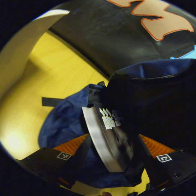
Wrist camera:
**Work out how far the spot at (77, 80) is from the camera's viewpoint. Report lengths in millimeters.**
318

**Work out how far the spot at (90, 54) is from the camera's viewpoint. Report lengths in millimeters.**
376

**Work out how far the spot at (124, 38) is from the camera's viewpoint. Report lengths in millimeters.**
269

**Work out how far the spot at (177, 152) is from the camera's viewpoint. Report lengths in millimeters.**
42

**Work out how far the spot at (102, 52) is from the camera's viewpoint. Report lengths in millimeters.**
351

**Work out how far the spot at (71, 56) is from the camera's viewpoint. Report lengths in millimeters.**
364

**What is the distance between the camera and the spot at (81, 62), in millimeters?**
395

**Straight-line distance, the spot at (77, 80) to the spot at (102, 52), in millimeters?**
188

